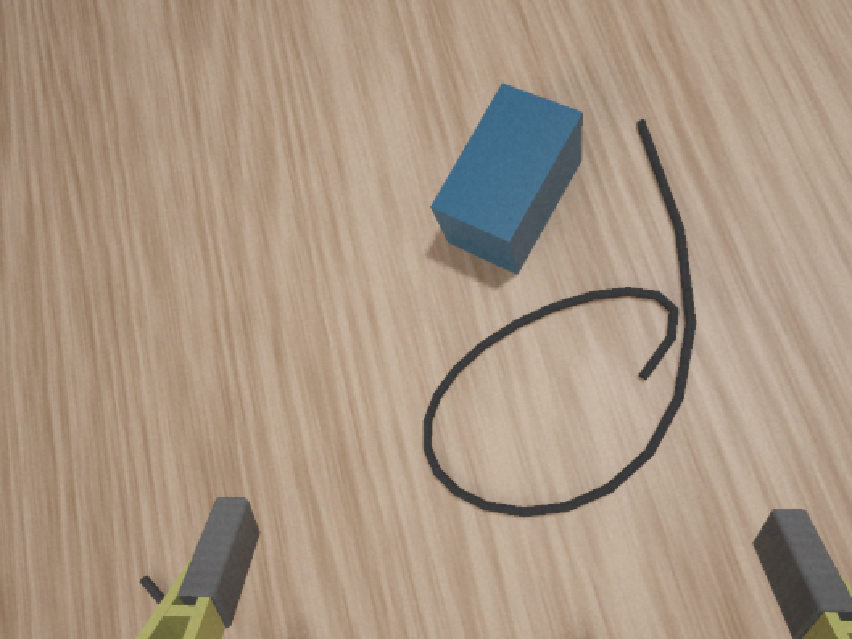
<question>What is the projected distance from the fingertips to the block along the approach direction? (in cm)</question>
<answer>about 20.0 cm</answer>
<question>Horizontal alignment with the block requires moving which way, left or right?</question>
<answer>right</answer>
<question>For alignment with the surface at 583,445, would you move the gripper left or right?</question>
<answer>right</answer>
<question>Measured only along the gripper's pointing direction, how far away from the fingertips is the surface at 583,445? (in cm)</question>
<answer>about 12.5 cm</answer>
